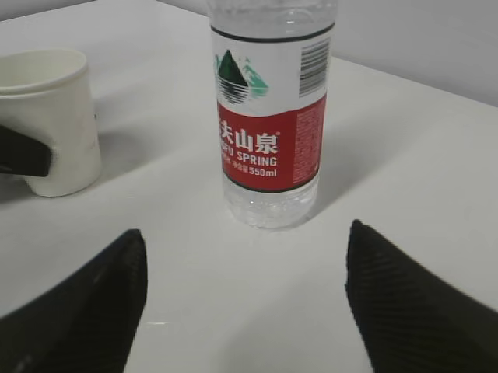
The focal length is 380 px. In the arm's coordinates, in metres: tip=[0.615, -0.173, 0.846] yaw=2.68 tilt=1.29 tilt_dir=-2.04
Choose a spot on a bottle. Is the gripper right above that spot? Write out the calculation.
Bottle: pixel (271, 109)
Where the gripper would land: (240, 367)
Error right in the picture: about 0.015 m
Error up in the picture: about 0.094 m
Picture right, in the arm's axes = (cos(yaw), sin(yaw)) = (cos(2.68), sin(2.68)) = (-0.895, 0.445)
Picture up, in the arm's axes = (-sin(yaw), cos(yaw)) = (-0.445, -0.895)
Move = error right * picture right + error up * picture up = 0.015 * (-0.895, 0.445) + 0.094 * (-0.445, -0.895) = (-0.055, -0.077) m
New position = tip + move = (0.615, -0.173) + (-0.055, -0.077) = (0.560, -0.250) m
Distance to move = sqrt((-0.055)^2 + (-0.077)^2) = 0.095 m
Lined up (within 0.02 m)? 0.095 >= 0.02, so no
